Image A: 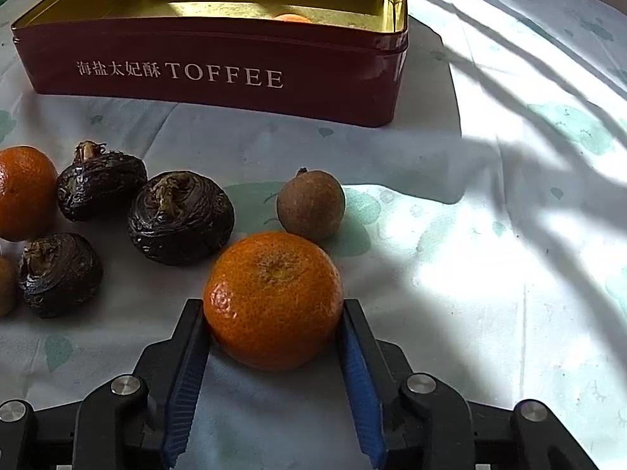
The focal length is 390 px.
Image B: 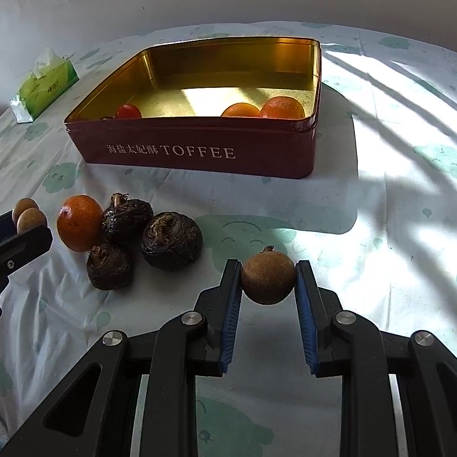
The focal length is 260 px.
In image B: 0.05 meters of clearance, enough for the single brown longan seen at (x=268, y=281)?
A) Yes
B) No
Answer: A
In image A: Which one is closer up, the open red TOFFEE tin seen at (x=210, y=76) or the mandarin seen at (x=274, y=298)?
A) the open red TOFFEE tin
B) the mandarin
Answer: B
